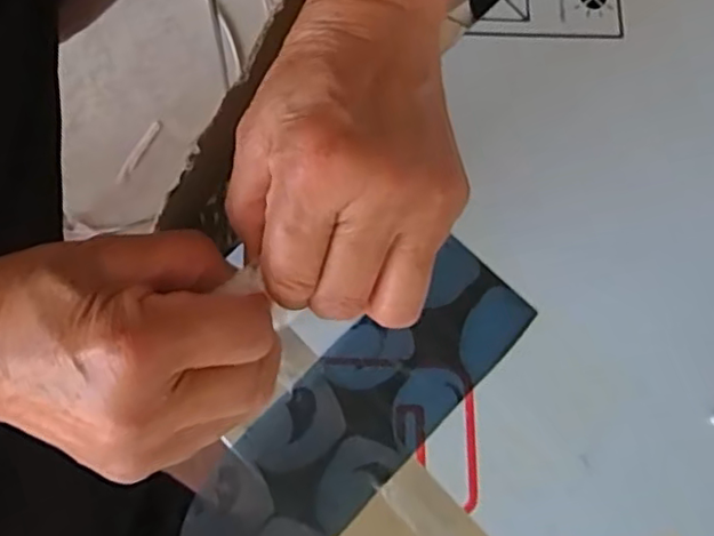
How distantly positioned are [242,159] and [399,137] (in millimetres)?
59

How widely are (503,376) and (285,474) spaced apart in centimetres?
11.2

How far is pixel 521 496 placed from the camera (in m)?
0.347

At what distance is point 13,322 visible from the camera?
22.0cm

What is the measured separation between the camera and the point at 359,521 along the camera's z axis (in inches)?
13.25

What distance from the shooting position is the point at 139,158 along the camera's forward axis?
2.617 ft

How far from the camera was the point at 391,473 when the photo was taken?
341 mm

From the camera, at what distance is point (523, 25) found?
378 mm

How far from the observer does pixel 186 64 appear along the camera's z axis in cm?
81.5

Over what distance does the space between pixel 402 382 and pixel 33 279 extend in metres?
0.181

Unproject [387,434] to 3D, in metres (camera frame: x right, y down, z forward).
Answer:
(0.012, 0.075, 0.343)

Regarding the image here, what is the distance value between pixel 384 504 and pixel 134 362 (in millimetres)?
171

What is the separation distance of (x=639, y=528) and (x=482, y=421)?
0.082 m

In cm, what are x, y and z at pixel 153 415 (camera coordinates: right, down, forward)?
(-6.3, 4.4, 21.7)

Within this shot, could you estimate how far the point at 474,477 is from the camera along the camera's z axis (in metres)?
0.346

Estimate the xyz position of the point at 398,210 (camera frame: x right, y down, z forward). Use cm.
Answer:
(1.2, -1.9, 23.1)

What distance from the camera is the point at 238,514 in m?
0.332
